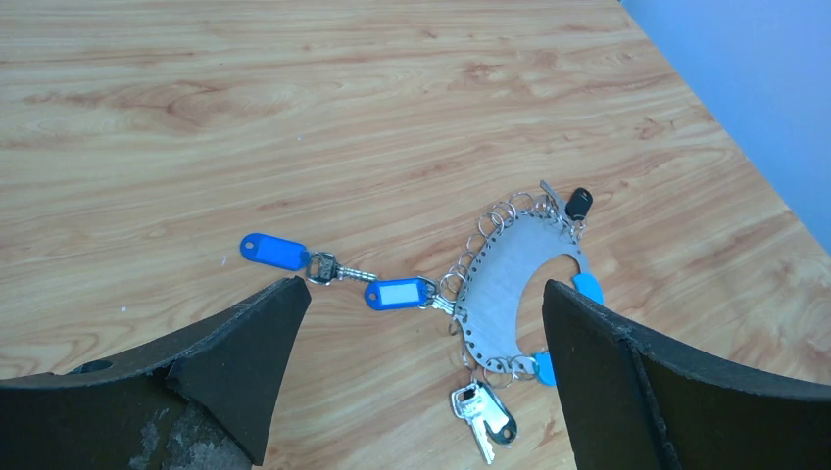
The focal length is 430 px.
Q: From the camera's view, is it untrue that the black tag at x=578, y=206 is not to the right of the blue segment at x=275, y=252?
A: yes
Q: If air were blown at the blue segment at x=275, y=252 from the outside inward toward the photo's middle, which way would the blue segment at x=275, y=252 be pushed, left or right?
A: right
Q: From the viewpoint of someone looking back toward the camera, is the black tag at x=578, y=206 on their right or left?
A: left
